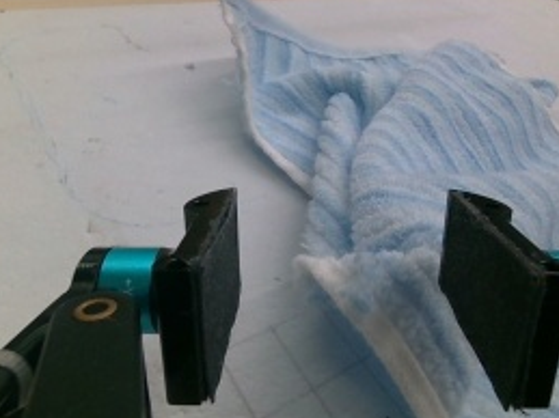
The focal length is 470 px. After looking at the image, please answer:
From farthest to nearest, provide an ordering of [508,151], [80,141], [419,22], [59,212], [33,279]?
1. [419,22]
2. [508,151]
3. [80,141]
4. [59,212]
5. [33,279]

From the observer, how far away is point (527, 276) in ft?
0.232

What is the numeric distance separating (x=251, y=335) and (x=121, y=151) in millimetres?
107

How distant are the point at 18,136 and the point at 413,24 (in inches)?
13.01

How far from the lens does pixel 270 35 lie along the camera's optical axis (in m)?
0.261

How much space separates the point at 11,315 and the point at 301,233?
0.103 metres

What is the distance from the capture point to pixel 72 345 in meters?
0.059

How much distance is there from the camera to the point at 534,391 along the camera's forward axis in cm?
7.2

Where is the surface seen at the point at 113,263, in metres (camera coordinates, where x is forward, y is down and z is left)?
(0.078, 0.009, 0.027)

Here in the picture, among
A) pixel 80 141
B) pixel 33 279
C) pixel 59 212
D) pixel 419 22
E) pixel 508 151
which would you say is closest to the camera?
pixel 33 279

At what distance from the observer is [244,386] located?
13.9cm

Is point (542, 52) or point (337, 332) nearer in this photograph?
point (337, 332)

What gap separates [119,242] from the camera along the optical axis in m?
0.172

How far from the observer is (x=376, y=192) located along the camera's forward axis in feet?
0.588

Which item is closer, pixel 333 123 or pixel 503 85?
pixel 333 123

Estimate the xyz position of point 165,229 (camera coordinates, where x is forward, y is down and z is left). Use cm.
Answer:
(18.0, 0.8, 4.3)

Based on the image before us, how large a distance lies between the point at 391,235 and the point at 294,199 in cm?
5.7

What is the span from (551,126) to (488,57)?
2.15 inches

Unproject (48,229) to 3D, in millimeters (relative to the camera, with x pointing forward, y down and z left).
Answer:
(171, 7, 83)

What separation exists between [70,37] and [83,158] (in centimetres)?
11.8

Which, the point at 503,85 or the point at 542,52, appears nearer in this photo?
the point at 503,85

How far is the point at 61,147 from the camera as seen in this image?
0.205 m

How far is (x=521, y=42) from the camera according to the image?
0.425 meters
